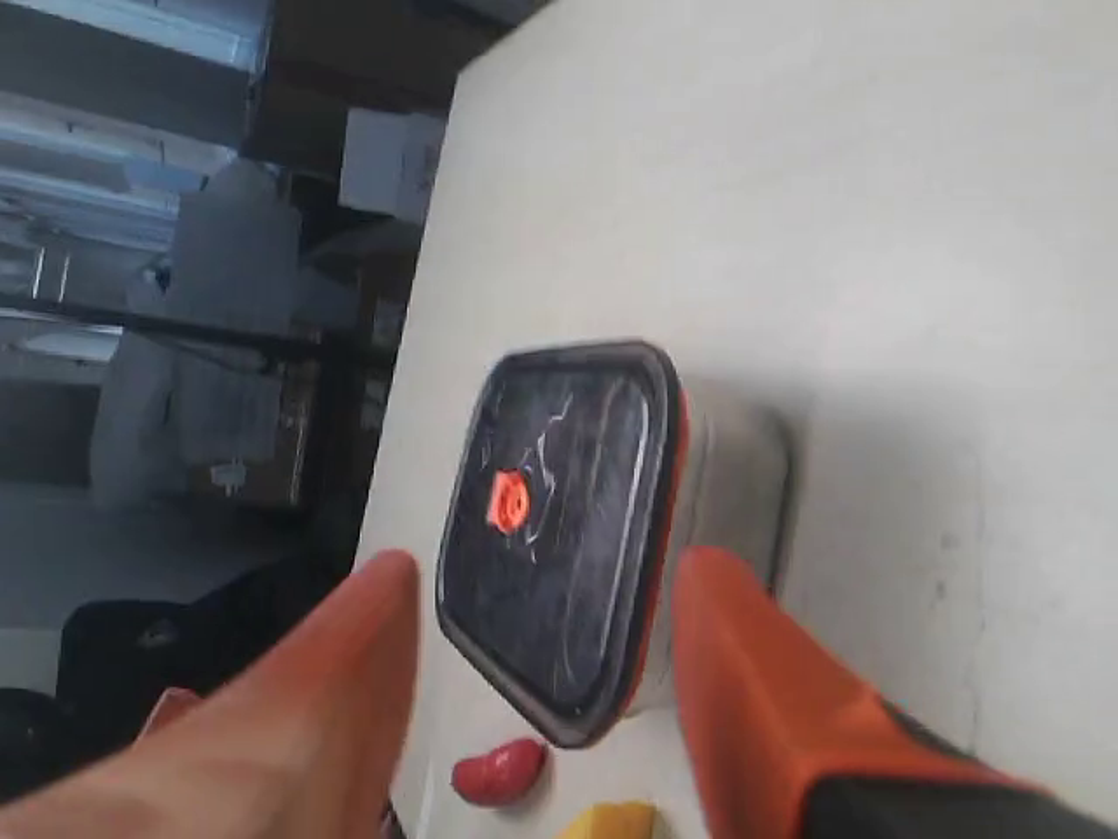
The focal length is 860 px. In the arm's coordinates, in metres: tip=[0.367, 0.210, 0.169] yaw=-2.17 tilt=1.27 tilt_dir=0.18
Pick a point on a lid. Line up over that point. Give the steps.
Lid: pixel (577, 436)
Going straight down, the gripper lands: right of the image
Offset right in the image ~ -0.204 m
Offset up in the image ~ 0.102 m
Image right, in the arm's axes = (cos(yaw), sin(yaw)) = (cos(-2.17), sin(-2.17)) = (-0.564, -0.826)
Image up, in the arm's axes = (-sin(yaw), cos(yaw)) = (0.826, -0.564)
Move = offset right * image right + offset up * image up = -0.204 * (-0.564, -0.826) + 0.102 * (0.826, -0.564) = (0.199, 0.111) m
New position = tip + move = (0.367, 0.210) + (0.199, 0.111) = (0.566, 0.321) m
Length of the move = sqrt(0.199**2 + 0.111**2) = 0.228 m
Already lined up (within 0.02 m)? 0.228 >= 0.02, so no
